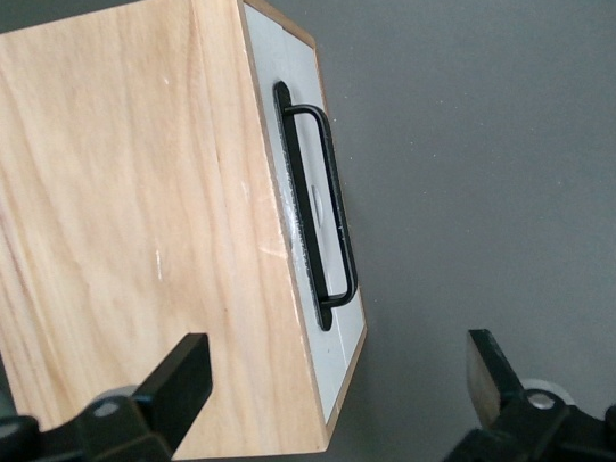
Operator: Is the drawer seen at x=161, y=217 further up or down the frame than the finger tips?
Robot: Up.
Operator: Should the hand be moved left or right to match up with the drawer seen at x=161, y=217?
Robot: Left.
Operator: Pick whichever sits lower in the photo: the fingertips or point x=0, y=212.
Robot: The fingertips.
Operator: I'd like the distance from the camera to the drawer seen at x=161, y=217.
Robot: ~319 millimetres.
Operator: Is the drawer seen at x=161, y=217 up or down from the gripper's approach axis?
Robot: Up.
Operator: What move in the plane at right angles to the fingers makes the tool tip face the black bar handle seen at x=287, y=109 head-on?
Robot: Left by 52 millimetres, up by 111 millimetres.
